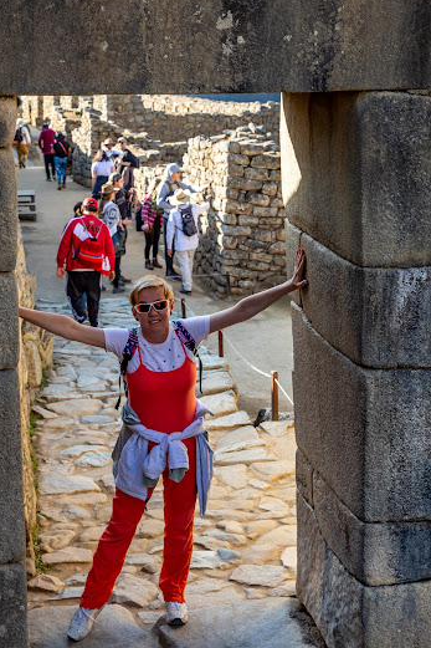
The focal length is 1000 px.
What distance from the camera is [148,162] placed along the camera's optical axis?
18928 millimetres

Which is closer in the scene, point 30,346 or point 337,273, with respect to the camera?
point 337,273

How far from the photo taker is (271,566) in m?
5.55

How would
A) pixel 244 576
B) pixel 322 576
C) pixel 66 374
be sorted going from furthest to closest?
1. pixel 66 374
2. pixel 244 576
3. pixel 322 576

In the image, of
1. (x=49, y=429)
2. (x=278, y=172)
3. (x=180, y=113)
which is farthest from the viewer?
(x=180, y=113)

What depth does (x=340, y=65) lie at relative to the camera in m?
3.48

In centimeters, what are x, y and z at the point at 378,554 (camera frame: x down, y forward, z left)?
(91, 394, -64)

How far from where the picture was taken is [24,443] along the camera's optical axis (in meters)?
6.16

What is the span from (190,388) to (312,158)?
1.17 m

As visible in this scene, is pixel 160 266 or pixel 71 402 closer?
pixel 71 402

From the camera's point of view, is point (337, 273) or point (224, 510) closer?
point (337, 273)

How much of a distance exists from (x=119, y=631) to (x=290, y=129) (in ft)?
8.02

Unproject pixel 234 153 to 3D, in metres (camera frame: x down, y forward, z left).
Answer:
(-2.36, 13.77, -0.26)

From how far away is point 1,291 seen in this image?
3.41 meters

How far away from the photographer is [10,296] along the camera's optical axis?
3.44 meters

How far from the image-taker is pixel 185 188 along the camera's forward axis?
45.6 ft

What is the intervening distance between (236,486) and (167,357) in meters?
2.61

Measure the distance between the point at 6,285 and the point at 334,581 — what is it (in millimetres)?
1958

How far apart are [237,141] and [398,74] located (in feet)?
34.4

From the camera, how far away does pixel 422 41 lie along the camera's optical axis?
3.53 metres

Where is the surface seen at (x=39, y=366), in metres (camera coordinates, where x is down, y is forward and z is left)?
(0.36, 8.62, 1.52)

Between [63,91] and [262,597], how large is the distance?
290cm

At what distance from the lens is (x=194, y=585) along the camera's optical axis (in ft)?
17.6
